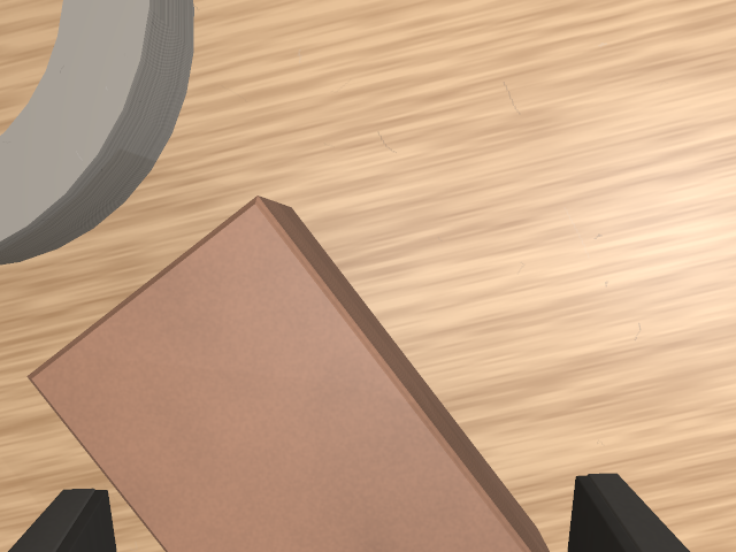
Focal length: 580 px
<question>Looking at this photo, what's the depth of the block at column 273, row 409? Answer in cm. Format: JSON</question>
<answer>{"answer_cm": 9}</answer>
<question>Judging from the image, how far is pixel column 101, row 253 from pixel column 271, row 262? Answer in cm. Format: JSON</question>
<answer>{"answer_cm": 6}</answer>
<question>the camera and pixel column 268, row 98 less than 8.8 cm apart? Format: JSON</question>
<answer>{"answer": false}</answer>
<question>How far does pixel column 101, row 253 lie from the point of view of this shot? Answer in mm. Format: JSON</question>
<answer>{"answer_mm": 130}</answer>
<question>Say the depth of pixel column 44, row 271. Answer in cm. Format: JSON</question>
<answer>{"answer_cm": 13}</answer>
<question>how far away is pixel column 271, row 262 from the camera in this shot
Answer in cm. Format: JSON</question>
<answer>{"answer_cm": 9}</answer>
